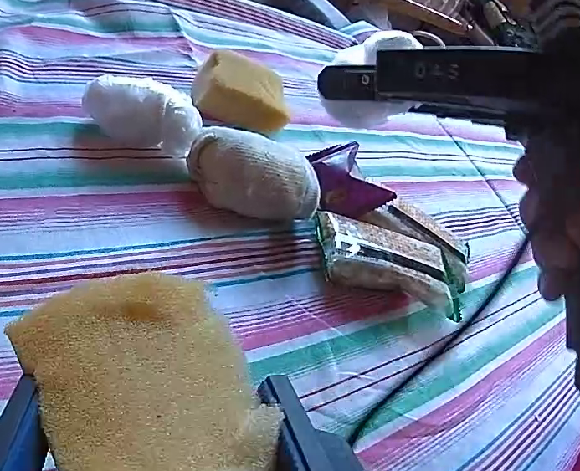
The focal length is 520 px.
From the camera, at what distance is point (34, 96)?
29.5cm

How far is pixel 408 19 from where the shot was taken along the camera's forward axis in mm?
1126

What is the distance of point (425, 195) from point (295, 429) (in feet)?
1.292

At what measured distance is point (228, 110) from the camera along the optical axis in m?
0.364

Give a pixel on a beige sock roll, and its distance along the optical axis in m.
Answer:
(253, 174), 0.290 m

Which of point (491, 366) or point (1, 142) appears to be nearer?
point (1, 142)

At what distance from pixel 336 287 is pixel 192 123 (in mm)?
133

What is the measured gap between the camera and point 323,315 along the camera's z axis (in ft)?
0.952

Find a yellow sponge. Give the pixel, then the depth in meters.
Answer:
(148, 419), 0.095 meters

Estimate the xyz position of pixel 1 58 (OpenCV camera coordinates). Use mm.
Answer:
(-189, -124, 294)

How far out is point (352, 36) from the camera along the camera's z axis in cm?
72.3

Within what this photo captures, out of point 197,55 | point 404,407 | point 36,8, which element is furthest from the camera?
point 197,55

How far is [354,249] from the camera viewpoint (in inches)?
12.16

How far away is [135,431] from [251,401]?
2.7cm

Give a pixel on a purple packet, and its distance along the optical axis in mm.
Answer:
(349, 189), 341 mm

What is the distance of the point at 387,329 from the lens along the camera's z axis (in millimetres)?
311

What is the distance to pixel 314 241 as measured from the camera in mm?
333

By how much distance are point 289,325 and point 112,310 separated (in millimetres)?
171

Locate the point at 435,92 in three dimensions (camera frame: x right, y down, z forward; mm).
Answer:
(62, -58, 202)

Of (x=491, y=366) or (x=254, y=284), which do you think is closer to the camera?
(x=254, y=284)
